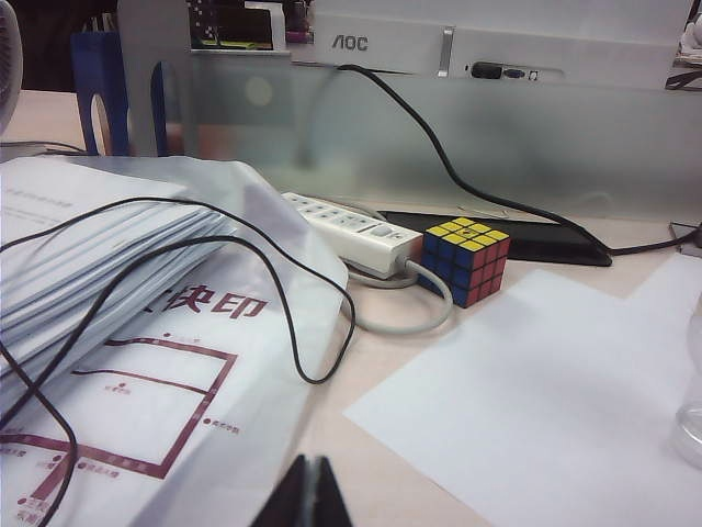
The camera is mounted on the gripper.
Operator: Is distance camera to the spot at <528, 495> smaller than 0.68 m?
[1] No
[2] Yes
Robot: 2
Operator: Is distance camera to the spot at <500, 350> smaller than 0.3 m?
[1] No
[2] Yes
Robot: 1
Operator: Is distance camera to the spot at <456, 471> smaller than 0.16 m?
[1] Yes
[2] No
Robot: 2
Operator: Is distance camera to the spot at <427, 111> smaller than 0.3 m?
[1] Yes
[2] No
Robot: 2
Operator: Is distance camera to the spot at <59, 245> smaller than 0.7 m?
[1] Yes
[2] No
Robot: 1
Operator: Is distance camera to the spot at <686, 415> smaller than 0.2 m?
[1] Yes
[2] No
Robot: 2
